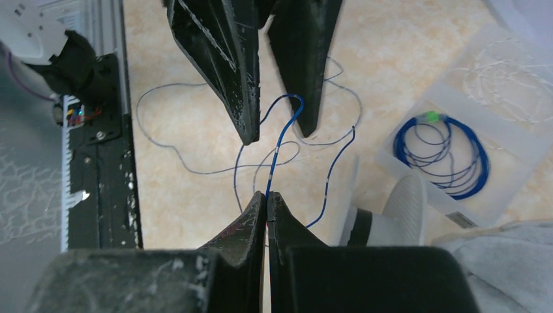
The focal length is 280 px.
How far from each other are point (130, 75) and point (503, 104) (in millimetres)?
681

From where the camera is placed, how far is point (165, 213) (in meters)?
0.463

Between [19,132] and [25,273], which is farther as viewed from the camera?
[19,132]

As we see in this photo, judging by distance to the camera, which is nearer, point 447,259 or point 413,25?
point 447,259

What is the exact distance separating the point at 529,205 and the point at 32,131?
864 mm

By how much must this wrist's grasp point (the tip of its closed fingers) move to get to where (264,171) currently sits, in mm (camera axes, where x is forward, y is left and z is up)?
(319, 16, -2)

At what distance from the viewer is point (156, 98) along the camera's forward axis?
54.3 centimetres

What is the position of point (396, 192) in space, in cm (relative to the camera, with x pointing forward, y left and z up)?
(35.9, -15.3, -4.3)

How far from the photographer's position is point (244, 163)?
0.477 meters

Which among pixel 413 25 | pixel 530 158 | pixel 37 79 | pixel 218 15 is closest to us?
pixel 218 15

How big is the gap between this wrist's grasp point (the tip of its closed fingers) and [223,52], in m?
0.077

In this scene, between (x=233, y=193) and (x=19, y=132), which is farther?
(x=19, y=132)

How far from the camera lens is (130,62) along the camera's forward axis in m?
0.581

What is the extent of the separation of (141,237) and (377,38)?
550 mm

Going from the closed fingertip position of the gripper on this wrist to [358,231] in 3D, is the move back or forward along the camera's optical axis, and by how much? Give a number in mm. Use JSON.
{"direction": "forward", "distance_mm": 140}

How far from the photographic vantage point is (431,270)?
0.107 feet

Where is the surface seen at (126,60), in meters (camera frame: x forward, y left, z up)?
(0.588, 0.316, 0.206)

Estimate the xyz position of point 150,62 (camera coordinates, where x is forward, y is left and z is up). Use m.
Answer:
(0.575, 0.258, 0.197)

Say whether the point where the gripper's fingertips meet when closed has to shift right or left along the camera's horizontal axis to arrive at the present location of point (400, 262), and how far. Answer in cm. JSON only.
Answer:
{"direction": "right", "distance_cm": 1.9}

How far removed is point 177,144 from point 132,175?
9.5 centimetres

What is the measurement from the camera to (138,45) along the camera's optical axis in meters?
0.595

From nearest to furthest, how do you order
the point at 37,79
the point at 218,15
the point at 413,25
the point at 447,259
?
the point at 447,259 → the point at 218,15 → the point at 413,25 → the point at 37,79

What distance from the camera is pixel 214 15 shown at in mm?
138

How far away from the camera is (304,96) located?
0.152 meters

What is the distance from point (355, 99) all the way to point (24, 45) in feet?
1.620

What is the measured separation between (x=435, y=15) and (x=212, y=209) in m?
0.547

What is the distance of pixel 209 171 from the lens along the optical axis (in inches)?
18.88
